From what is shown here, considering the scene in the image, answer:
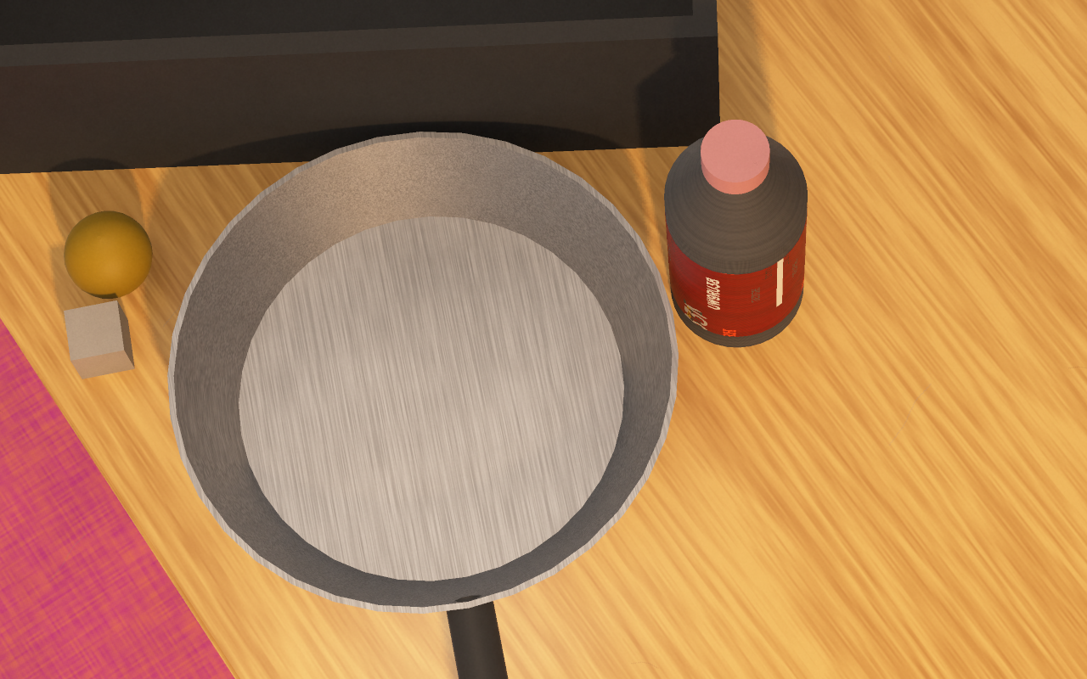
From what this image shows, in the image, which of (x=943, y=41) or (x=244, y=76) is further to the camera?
(x=943, y=41)

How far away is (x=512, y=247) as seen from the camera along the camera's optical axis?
4.705 feet

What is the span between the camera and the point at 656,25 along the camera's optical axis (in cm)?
134.2

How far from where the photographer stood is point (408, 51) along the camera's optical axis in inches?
53.08

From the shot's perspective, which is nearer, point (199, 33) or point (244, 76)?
point (244, 76)

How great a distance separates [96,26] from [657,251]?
1.024ft

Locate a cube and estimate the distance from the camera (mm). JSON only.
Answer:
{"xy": [98, 339], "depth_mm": 1407}

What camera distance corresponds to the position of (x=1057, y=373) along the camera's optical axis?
1397mm

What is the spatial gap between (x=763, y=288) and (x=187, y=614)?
0.971 meters

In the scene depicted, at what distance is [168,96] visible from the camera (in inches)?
54.70

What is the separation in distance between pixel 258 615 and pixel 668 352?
0.752 ft

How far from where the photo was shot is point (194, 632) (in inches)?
86.92

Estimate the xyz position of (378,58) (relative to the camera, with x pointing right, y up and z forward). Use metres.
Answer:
(-0.076, 0.130, 1.354)

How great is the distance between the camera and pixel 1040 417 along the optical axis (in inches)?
54.71

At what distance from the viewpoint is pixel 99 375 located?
1.429 metres

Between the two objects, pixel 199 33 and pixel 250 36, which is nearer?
pixel 250 36

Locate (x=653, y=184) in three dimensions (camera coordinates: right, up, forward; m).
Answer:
(0.054, 0.076, 1.445)

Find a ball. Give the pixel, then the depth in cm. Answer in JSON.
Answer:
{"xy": [108, 255], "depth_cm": 140.7}

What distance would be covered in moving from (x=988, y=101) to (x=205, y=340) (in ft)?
1.318
